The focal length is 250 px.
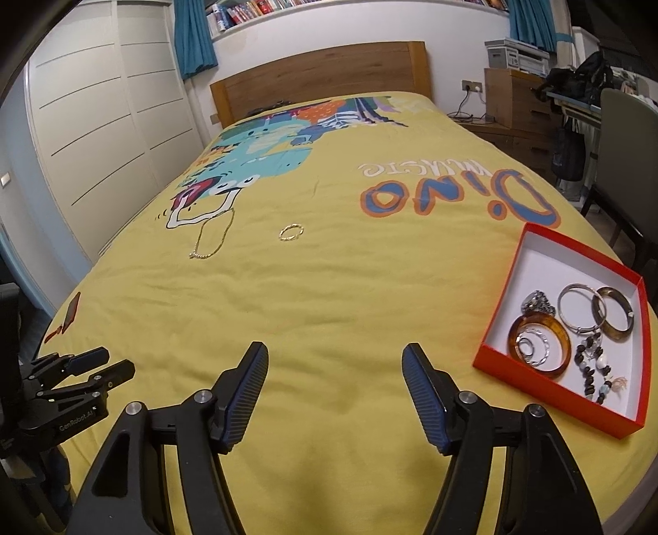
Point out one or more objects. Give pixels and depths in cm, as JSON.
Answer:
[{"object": "red box", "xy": [534, 241], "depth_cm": 25.1}]

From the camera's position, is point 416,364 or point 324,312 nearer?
point 416,364

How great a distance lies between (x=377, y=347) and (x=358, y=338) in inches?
0.78

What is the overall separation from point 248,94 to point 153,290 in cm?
174.1

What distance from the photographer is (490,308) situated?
0.723ft

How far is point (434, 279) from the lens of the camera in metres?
0.260

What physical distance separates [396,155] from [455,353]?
0.519 metres

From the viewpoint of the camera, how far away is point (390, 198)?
392mm

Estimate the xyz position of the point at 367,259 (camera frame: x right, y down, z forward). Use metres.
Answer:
(0.039, -0.025, 0.300)

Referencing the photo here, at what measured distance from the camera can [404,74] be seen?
4.006 ft

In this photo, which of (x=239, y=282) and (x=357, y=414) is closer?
(x=357, y=414)

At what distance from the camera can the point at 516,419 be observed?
0.197 ft

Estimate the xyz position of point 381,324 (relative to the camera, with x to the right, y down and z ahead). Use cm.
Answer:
(4.4, 4.1, 23.5)

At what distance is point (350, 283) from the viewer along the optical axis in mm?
279

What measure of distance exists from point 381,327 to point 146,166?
1681mm

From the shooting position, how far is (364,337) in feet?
0.750

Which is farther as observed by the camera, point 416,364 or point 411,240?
point 411,240

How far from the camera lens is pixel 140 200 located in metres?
1.123
